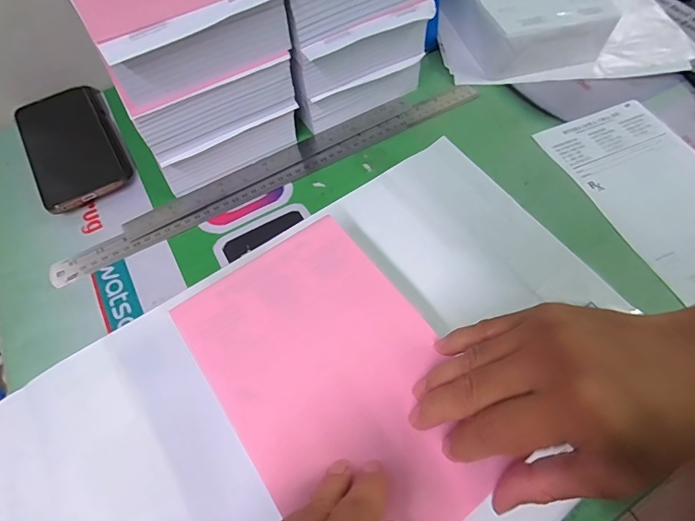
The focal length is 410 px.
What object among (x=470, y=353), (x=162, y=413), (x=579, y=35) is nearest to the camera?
(x=470, y=353)

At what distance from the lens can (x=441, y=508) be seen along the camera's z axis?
0.224 metres

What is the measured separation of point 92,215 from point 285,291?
24.4 centimetres

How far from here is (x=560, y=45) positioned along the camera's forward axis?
459mm

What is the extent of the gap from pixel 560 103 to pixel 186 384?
1.578ft

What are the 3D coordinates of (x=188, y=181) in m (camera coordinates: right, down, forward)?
(-0.155, -0.077, 0.403)

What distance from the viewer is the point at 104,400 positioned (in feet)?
1.005

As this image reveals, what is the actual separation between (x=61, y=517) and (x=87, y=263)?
0.657 feet

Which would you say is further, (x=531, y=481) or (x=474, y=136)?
(x=474, y=136)

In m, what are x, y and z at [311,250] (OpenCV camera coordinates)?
(-0.026, -0.007, 0.306)

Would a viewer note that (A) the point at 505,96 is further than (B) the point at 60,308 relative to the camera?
Yes

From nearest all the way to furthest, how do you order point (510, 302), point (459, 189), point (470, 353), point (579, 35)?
point (470, 353)
point (510, 302)
point (459, 189)
point (579, 35)

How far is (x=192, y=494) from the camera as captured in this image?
0.275 metres

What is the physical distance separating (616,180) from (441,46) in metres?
0.254

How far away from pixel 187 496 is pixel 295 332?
0.425 ft

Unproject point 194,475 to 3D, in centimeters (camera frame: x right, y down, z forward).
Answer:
(-10.3, 14.5, 28.0)

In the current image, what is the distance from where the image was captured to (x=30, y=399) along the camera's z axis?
0.306m

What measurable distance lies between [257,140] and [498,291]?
271 millimetres

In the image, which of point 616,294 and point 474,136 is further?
point 474,136

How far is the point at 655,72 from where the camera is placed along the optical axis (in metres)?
0.471

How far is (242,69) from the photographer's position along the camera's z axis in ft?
1.122

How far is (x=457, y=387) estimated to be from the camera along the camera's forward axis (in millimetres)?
216

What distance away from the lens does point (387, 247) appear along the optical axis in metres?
0.374
